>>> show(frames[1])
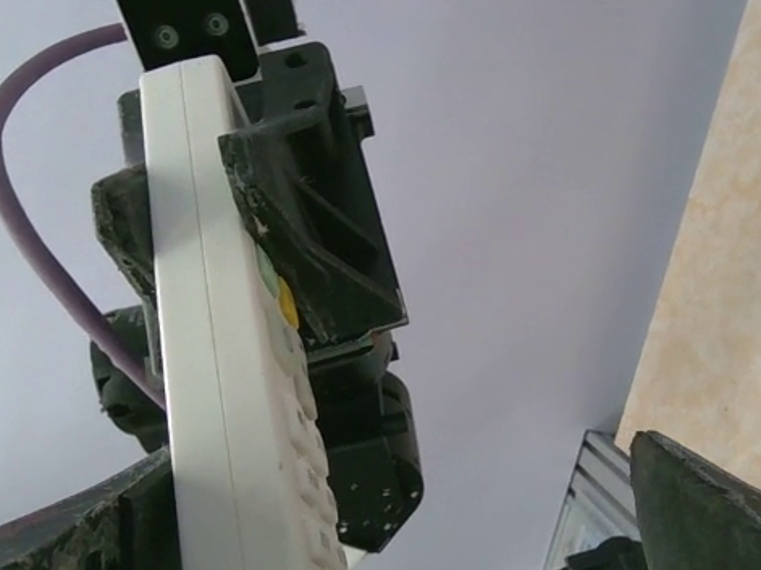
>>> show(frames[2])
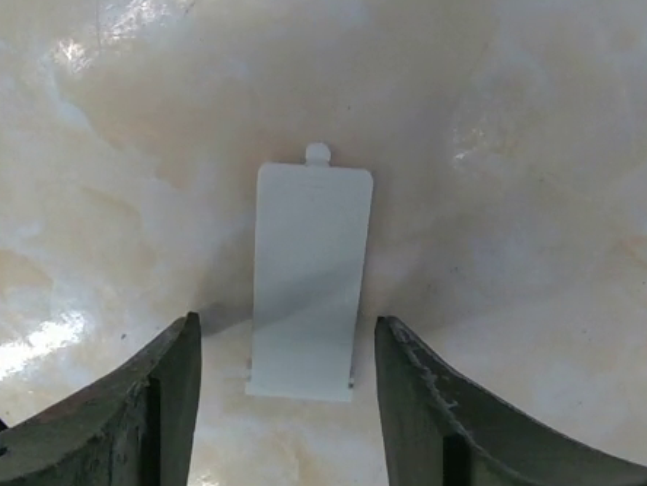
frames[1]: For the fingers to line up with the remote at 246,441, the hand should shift 2.9 cm left.
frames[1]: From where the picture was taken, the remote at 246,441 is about 11.5 cm away.
